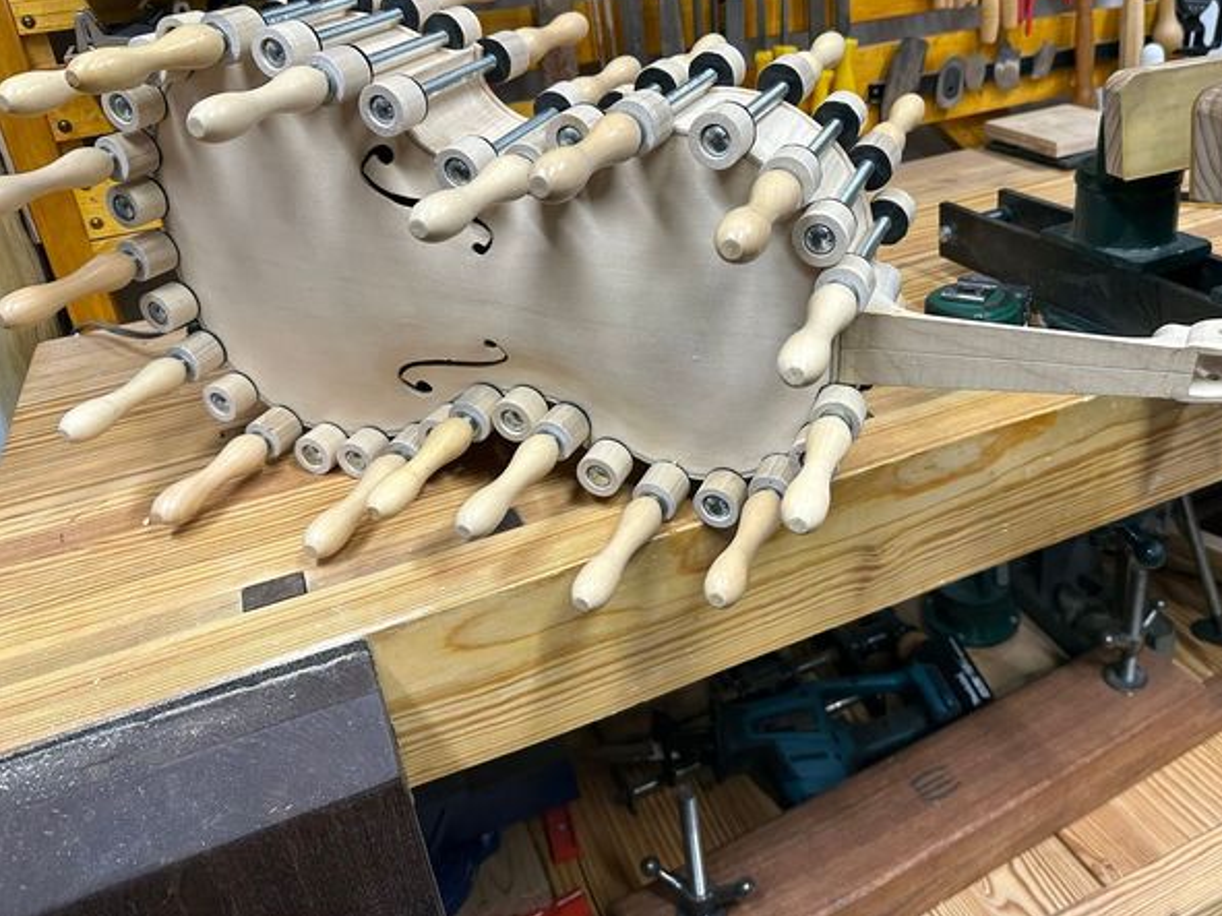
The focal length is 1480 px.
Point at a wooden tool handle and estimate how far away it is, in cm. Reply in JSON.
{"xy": [145, 58], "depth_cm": 87.8}
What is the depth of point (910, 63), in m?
1.80
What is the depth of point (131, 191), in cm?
100.9
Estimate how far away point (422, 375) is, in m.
1.04
